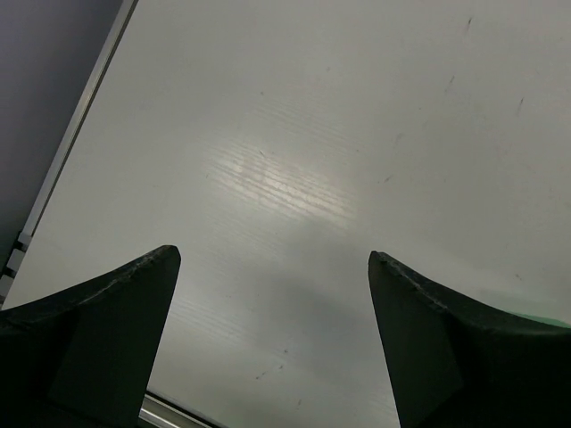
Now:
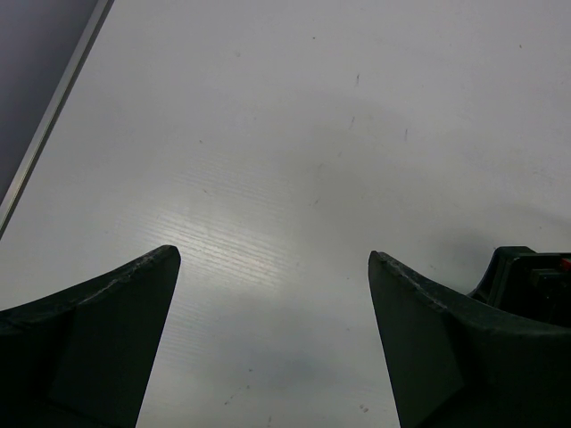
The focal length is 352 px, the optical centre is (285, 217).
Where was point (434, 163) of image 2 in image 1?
[551, 147]
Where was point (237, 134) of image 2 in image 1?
[305, 87]
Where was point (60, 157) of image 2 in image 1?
[114, 99]
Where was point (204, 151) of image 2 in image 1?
[265, 105]
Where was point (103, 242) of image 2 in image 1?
[150, 196]
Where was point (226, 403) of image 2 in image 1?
[257, 378]
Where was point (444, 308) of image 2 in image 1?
on the gripper
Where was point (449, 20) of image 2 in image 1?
out of view
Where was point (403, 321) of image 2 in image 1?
on the gripper
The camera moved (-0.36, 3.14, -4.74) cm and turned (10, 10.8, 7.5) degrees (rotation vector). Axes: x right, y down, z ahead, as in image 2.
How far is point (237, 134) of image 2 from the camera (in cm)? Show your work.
Match in image 1: (305, 87)
Lens distortion: small
Corrected for the turn = (305, 87) rotated by (-10, -10.8, -7.5) degrees = (226, 155)
Disparity in y = 155 - 134 = 21 px
Pixels from centre = 155 - 217 = -62 px
Depth = (focal length * move down - pixels from centre * move ahead) / disparity = (352 * 3.14 - (-62) * (-4.74)) / 21 = (1105.28 - 293.88) / 21 = 811.4 / 21 = 38.6 cm
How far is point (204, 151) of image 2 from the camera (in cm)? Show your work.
Match in image 1: (265, 105)
Lens distortion: small
Corrected for the turn = (265, 105) rotated by (-10, -10.8, -7.5) degrees = (188, 175)
Disparity in y = 175 - 151 = 24 px
Pixels from centre = 175 - 217 = -42 px
Depth = (focal length * move down - pixels from centre * move ahead) / disparity = (352 * 3.14 - (-42) * (-4.74)) / 24 = (1105.28 - 199.08) / 24 = 906.2 / 24 = 37.8 cm
